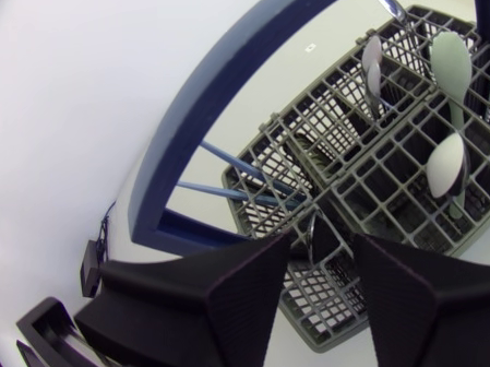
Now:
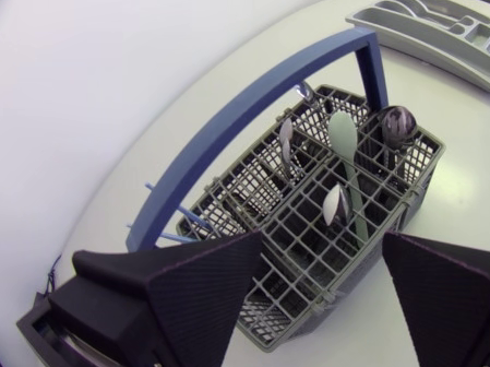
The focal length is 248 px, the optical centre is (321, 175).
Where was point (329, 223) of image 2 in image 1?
[439, 193]
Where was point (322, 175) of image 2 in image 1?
[422, 117]
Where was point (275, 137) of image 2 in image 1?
[355, 63]
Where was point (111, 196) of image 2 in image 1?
hidden
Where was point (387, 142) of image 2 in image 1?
out of view
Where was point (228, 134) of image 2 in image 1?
[275, 32]
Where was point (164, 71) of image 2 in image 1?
[223, 7]
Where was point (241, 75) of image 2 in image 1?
hidden
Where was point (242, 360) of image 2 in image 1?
[290, 327]
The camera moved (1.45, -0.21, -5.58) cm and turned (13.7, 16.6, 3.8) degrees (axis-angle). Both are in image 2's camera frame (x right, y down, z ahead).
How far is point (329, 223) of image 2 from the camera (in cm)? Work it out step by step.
Match in image 1: (439, 193)
Lens distortion: too large to triangulate
Estimated depth ≈ 15.3 cm
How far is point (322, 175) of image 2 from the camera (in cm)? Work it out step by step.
Match in image 1: (422, 117)
Lens distortion: too large to triangulate
Estimated depth ≈ 20.1 cm
